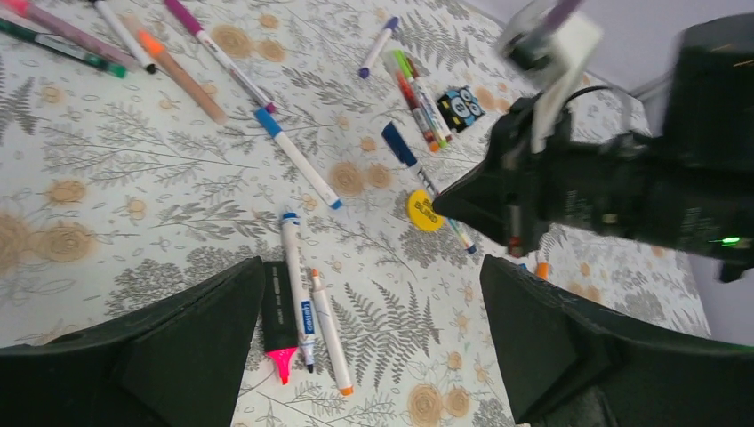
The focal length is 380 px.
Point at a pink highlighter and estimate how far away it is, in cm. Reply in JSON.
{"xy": [51, 24], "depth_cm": 30.5}
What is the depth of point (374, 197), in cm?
41.3
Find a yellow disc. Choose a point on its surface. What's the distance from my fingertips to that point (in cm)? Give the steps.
Where the fingertips would meet: at (373, 265), depth ≈ 14.9 cm
Yellow disc: at (428, 221), depth ≈ 43.3 cm
Ahead = object depth − fingertip depth = 43.3 − 14.9 = 28.4 cm
Right of the fingertips ≈ 5.8 cm
Down from the fingertips ≈ -1.4 cm
Total distance = √(ahead² + right² + down²) = √(28.4² + 5.8² + (-1.4)²) = 29.0 cm
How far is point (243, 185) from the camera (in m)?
0.347
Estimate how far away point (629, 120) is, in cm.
79.5
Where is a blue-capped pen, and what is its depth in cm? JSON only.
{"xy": [383, 37], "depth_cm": 48.9}
